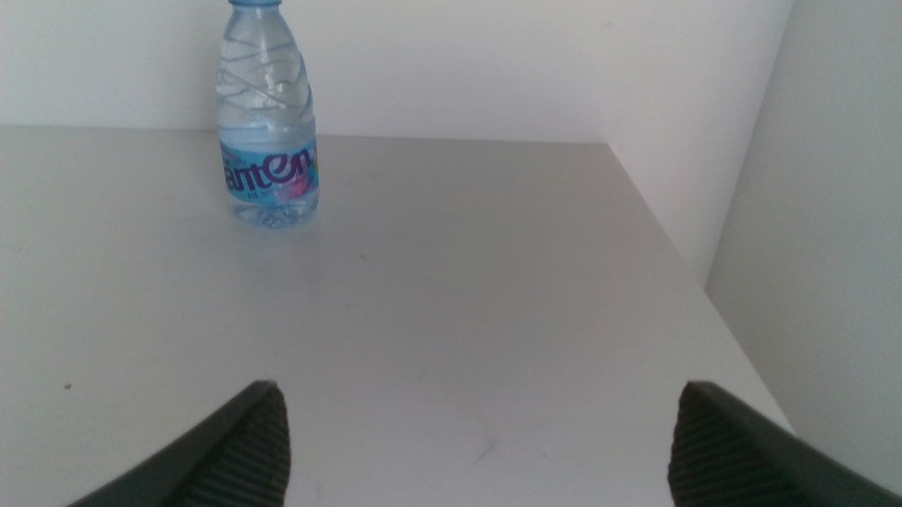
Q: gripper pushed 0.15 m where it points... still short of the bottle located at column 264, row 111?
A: yes
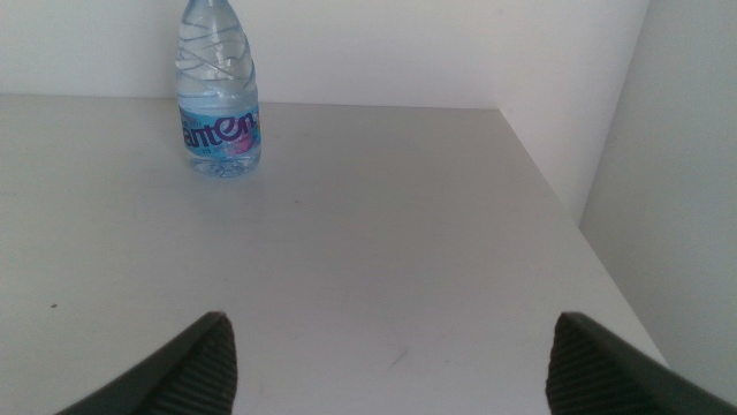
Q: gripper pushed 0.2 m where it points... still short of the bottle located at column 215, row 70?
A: yes
